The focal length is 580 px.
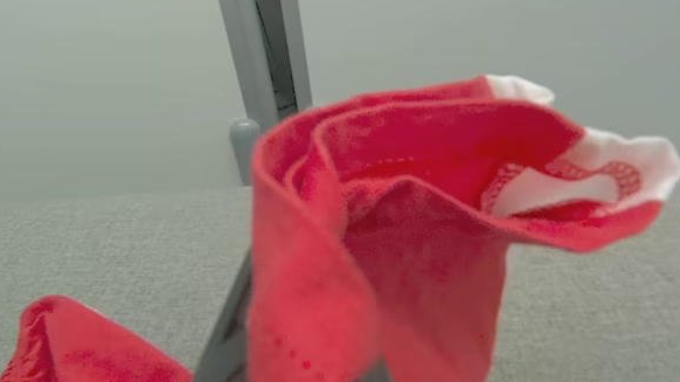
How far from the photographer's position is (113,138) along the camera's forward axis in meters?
0.683

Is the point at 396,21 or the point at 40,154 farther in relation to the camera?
the point at 40,154

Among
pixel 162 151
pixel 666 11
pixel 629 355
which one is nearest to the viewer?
pixel 629 355

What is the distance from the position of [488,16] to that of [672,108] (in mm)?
238

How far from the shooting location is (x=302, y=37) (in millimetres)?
624

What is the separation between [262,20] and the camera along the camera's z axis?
2.041 feet

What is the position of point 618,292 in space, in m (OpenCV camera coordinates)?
(0.123, 0.045, 0.258)

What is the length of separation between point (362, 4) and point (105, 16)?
270 mm

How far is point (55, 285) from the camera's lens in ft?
0.974

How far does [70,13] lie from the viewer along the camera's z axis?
59.3 centimetres

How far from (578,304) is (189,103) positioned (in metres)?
0.513

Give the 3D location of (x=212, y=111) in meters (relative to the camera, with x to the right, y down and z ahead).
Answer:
(-0.150, -0.093, 0.663)

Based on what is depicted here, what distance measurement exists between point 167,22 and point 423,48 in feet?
0.895

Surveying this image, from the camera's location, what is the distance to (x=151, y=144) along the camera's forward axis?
0.690m

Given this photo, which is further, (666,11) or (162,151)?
(162,151)

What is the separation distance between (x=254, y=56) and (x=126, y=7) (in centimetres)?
14.1

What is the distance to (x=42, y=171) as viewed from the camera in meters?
0.713

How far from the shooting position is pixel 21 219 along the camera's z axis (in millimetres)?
363

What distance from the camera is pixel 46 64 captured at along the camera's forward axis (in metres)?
0.626

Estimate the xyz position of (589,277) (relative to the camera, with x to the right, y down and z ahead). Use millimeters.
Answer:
(113, 40, 267)

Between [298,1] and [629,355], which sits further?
[298,1]

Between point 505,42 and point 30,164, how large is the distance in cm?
58.7

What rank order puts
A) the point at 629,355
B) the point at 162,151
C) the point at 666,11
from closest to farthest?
the point at 629,355, the point at 666,11, the point at 162,151
